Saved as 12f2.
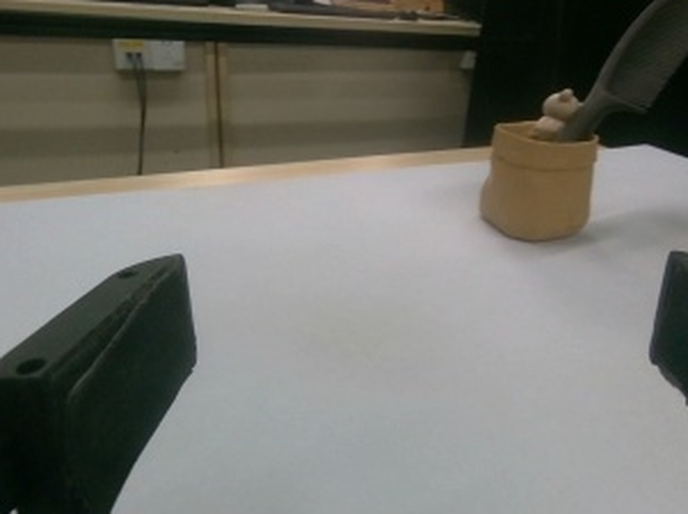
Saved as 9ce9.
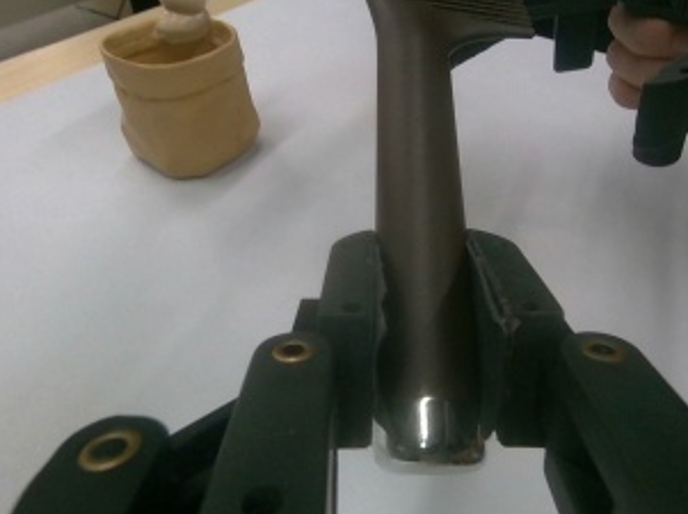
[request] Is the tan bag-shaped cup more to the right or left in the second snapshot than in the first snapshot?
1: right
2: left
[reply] 2
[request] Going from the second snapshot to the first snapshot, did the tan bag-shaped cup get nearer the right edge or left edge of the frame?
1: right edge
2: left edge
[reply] 1
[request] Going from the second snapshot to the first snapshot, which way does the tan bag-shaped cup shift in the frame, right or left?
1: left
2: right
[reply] 2
